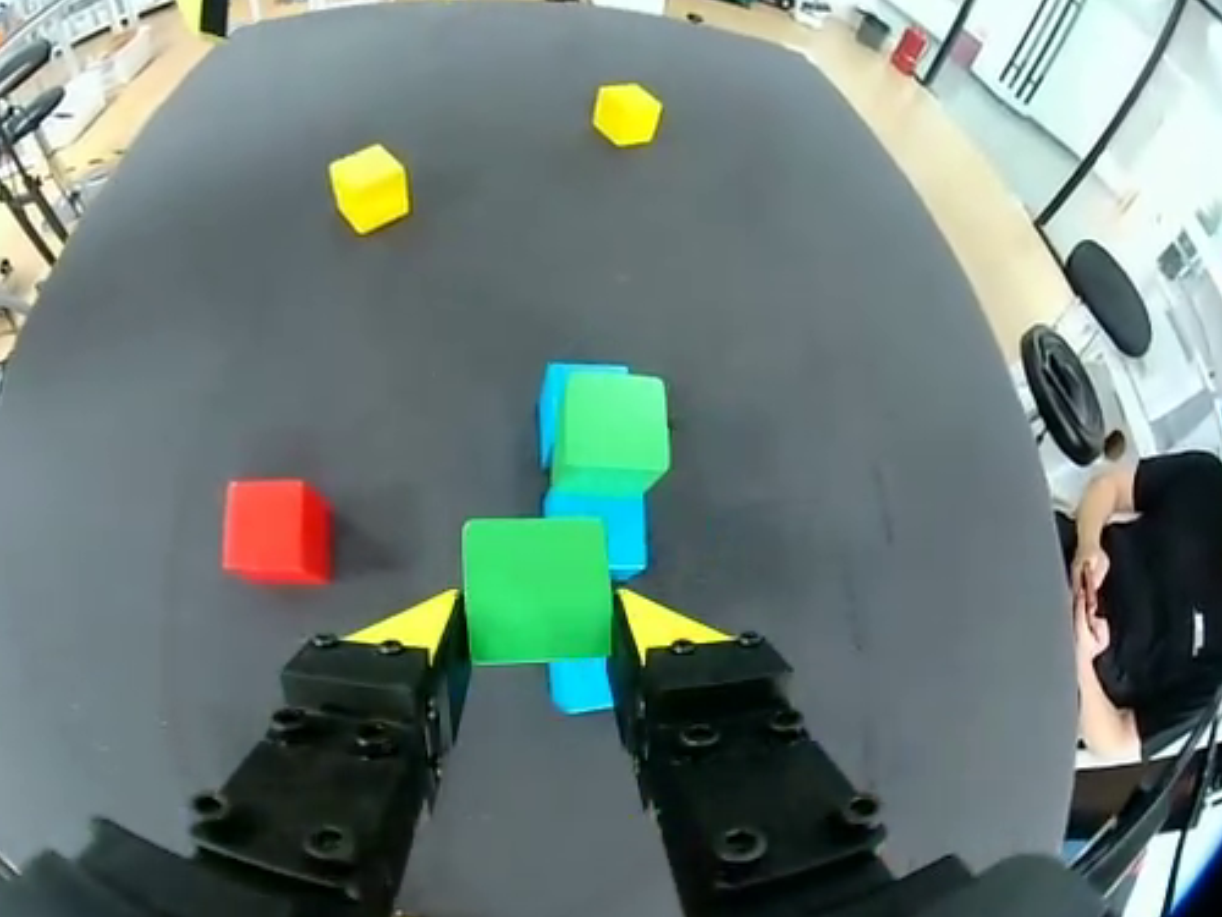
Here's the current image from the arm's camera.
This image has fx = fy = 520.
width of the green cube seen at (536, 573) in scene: 3 cm
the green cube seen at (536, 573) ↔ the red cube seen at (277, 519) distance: 10 cm
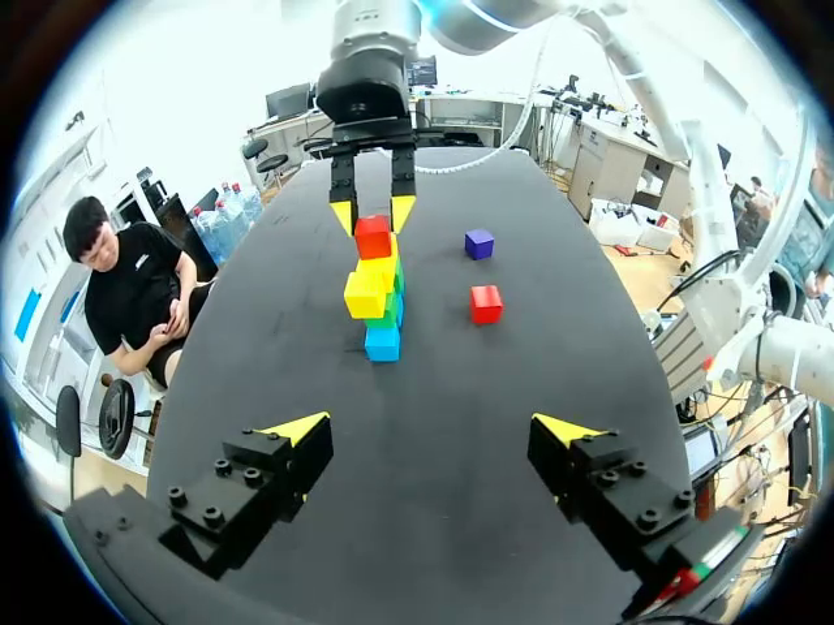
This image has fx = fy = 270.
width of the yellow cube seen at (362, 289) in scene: 4 cm
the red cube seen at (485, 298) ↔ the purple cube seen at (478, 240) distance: 11 cm
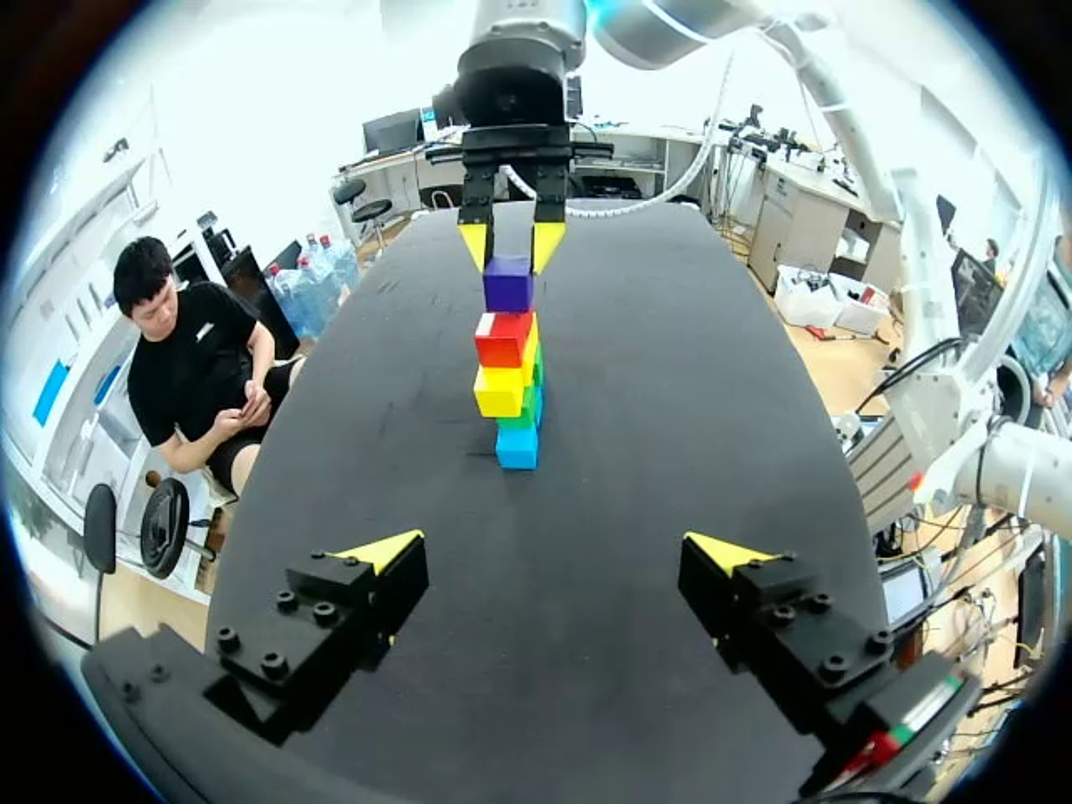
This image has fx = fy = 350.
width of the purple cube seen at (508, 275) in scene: 3 cm
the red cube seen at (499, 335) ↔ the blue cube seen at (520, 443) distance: 9 cm
